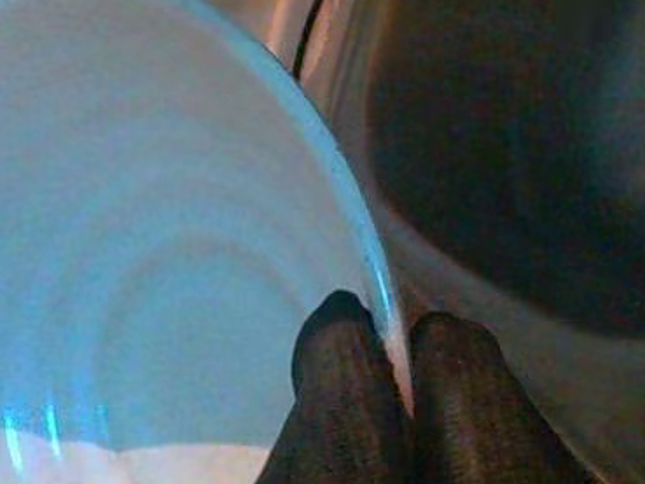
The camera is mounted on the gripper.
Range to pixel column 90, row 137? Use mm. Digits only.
150
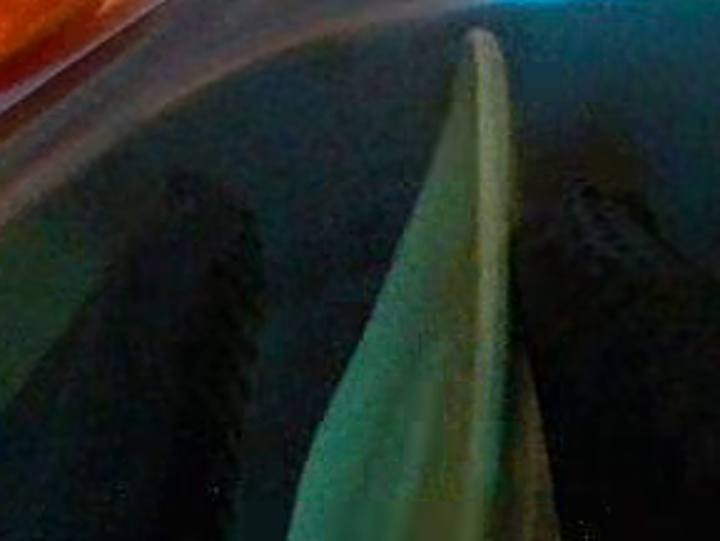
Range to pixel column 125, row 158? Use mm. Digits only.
254
